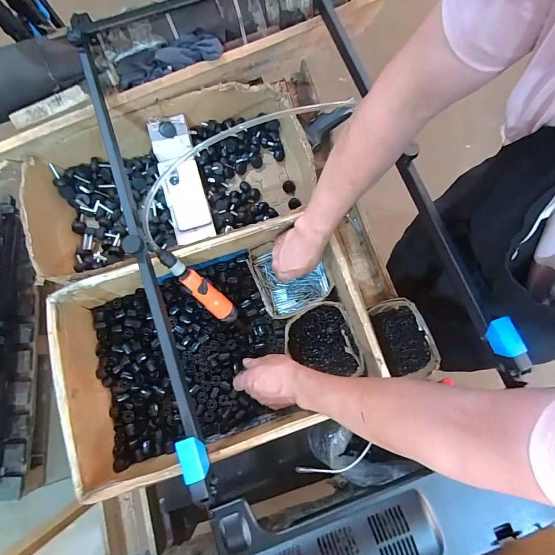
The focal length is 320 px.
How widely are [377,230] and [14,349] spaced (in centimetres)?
162.8

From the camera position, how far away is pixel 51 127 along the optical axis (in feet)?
2.119

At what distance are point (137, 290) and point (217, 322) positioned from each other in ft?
0.590

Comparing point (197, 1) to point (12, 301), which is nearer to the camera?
point (197, 1)

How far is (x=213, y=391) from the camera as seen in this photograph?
25.42 inches

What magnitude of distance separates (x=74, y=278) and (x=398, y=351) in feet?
2.234

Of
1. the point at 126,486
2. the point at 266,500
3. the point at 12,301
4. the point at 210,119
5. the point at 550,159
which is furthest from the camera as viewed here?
the point at 12,301

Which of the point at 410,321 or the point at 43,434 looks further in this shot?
the point at 43,434

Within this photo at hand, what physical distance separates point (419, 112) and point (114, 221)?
2.226ft

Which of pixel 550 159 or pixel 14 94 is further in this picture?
pixel 14 94

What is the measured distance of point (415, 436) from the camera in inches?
13.42

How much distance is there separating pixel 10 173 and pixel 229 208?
18.78 inches

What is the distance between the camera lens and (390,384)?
0.411 meters

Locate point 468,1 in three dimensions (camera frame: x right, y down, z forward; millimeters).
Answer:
(162, -234, 271)

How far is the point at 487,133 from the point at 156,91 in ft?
4.926

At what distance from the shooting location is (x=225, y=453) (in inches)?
19.48

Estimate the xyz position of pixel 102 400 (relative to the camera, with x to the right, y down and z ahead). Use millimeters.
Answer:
(-339, 239, 619)

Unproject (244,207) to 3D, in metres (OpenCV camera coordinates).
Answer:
(-0.078, -0.166, 0.758)

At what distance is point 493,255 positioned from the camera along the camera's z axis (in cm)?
43.3

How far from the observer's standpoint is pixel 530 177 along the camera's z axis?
1.065ft

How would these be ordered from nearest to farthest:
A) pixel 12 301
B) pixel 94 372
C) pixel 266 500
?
pixel 94 372 < pixel 266 500 < pixel 12 301

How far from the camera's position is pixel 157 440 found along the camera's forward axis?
0.616 m

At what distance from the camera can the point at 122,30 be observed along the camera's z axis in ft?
2.189
